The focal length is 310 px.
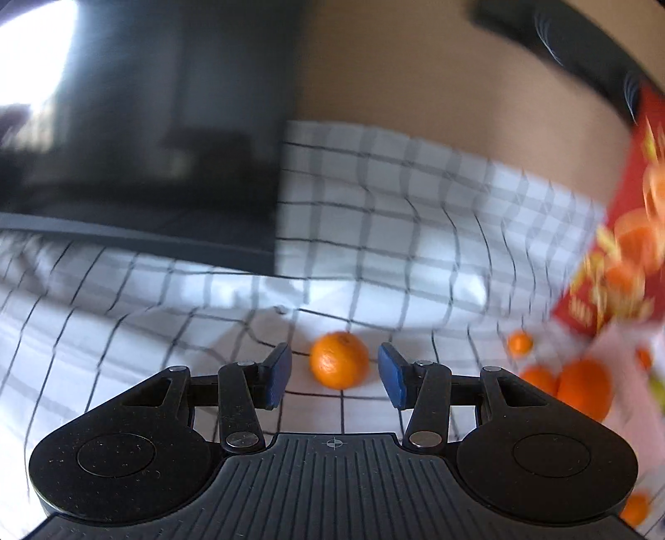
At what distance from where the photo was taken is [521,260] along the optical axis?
1.110ft

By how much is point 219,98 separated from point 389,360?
15.9 centimetres

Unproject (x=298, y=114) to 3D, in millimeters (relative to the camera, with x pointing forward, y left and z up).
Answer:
(271, 34, 154)

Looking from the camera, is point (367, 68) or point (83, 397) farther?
point (367, 68)

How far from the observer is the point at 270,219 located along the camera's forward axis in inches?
7.21

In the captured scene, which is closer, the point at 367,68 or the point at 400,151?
the point at 367,68

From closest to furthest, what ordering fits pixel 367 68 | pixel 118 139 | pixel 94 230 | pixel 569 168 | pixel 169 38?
pixel 169 38
pixel 118 139
pixel 94 230
pixel 367 68
pixel 569 168

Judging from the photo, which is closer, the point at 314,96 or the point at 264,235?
the point at 264,235

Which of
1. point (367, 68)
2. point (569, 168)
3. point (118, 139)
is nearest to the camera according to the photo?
point (118, 139)

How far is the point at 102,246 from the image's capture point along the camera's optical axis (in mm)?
191

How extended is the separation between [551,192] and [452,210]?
0.140 m

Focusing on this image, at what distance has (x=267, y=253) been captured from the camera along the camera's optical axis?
193mm

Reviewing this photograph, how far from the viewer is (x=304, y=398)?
231 mm

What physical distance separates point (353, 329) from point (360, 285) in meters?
0.041

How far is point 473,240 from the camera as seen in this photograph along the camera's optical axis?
0.303 meters

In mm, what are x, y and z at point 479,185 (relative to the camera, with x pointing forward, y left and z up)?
(310, -163, 99)

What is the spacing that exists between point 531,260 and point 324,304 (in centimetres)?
28.6

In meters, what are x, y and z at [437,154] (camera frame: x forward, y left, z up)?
(0.295, -0.109, 0.125)

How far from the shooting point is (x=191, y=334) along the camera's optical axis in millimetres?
206

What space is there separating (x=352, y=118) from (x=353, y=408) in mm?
264

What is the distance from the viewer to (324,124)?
27.4cm

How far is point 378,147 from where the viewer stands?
29.3cm

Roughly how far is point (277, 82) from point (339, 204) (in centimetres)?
14.8
